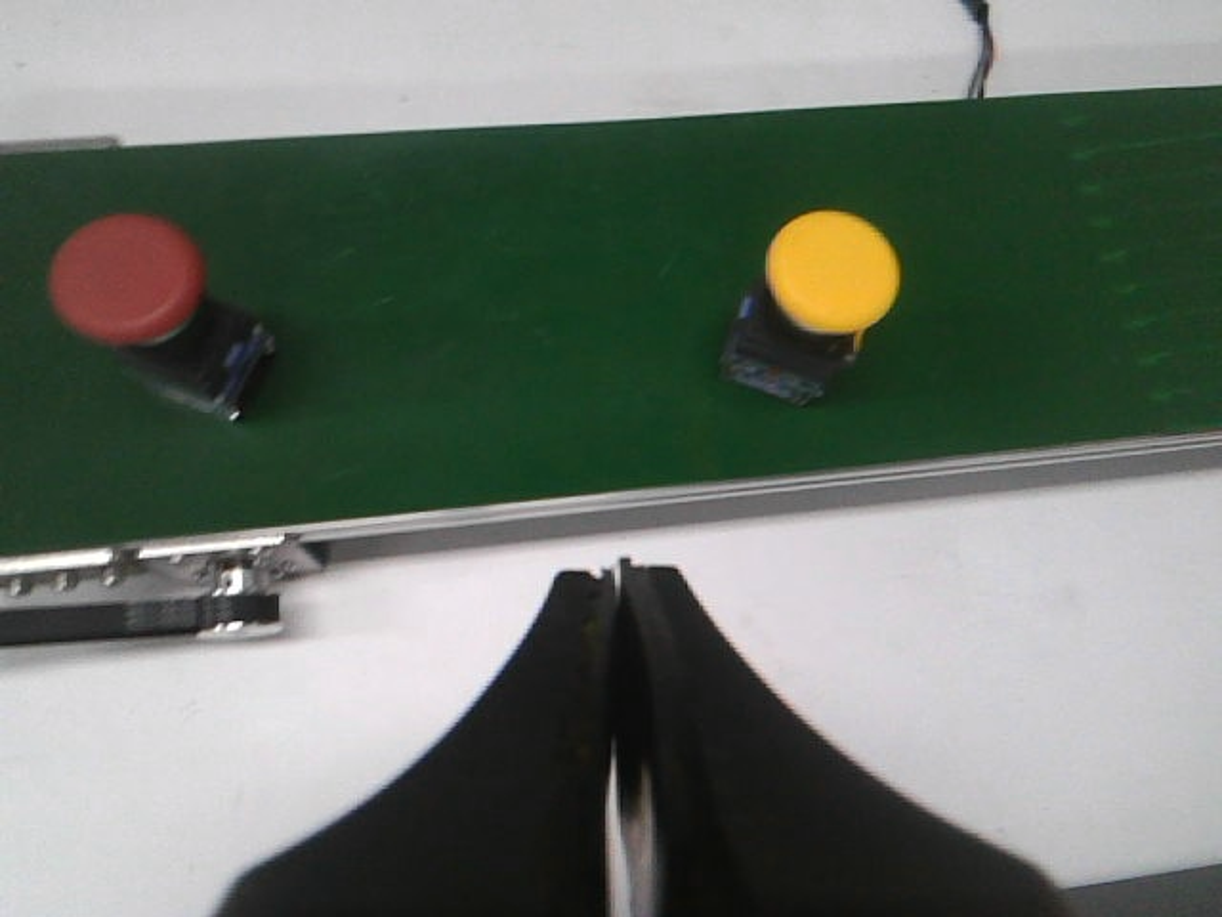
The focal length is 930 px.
Not the length, the width: how wide is the yellow button at (833,268) (inches)? Just the number.
1.5
Find the distance between the red button at (128,268) and the yellow button at (833,268). (Unit: inches) Just the number.
7.4
Looking at this photo, what's the depth of the red button at (128,268) (inches)? Just the number.
9.7
